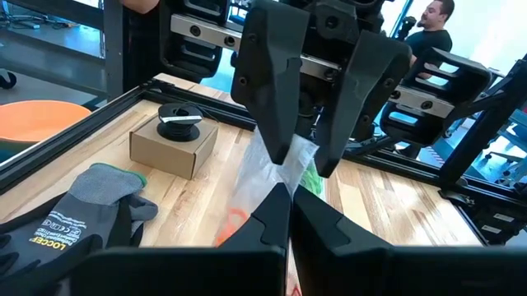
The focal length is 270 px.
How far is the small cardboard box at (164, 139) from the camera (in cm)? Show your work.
True size ≈ 12.4 cm
Edge pixels: (134, 130), (209, 154)
Apparent size = sqrt((209 - 134)^2 + (154 - 130)^2) = 79 px
Distance = focal length * true size / apparent size = 270 * 12.4 / 79 = 42.4 cm
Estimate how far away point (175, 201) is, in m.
0.376
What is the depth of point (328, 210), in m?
0.077
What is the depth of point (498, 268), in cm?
3.4
